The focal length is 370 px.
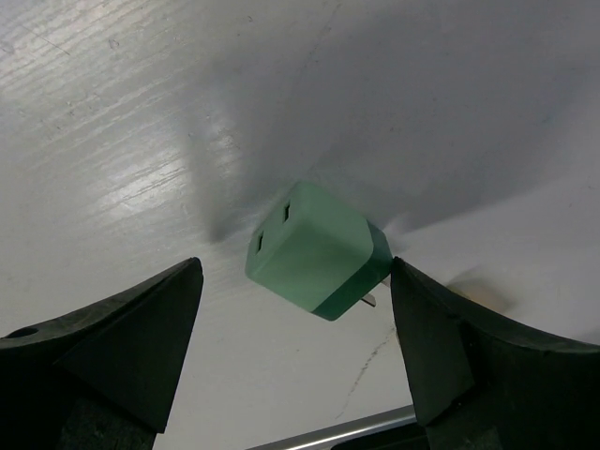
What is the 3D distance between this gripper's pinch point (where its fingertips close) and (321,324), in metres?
0.06

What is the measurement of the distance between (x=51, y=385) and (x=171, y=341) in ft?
0.18

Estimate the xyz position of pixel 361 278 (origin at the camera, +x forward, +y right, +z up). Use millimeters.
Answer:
(141, 21, -21)

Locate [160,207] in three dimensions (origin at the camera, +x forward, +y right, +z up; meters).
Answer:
(0.146, -0.058, 0.006)

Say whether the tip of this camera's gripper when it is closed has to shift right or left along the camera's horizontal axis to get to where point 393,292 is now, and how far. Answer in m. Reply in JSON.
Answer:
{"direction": "right", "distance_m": 0.038}

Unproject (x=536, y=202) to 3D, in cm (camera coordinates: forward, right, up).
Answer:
(15.5, 9.7, 0.9)

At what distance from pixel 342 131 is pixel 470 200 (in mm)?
63

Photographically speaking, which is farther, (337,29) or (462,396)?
(337,29)

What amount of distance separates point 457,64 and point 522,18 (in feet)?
0.07

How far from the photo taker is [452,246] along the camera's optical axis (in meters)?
0.17

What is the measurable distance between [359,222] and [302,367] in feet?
0.36

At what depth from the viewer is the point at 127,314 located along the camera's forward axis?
3.55 inches

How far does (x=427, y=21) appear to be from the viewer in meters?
0.11

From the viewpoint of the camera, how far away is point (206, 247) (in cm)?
15.9

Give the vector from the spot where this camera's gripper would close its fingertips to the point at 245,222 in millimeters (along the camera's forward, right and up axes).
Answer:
(3, -21, 19)

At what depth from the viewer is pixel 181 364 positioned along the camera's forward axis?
0.420 feet

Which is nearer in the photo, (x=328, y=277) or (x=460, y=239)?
(x=328, y=277)

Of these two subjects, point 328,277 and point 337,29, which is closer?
point 337,29

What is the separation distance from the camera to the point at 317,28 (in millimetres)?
113

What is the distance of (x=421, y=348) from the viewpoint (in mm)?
106

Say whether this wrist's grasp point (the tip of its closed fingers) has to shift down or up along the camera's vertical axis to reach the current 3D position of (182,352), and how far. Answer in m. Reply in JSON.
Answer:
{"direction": "down", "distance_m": 0.027}

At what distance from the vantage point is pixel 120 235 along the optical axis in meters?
0.15

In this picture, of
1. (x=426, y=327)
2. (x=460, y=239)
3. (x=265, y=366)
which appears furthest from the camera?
(x=265, y=366)

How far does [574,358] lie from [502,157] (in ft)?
0.37

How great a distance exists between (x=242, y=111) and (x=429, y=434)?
115 millimetres

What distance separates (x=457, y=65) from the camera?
121mm

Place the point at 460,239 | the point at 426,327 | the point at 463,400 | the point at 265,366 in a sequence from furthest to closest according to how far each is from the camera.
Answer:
1. the point at 265,366
2. the point at 460,239
3. the point at 426,327
4. the point at 463,400
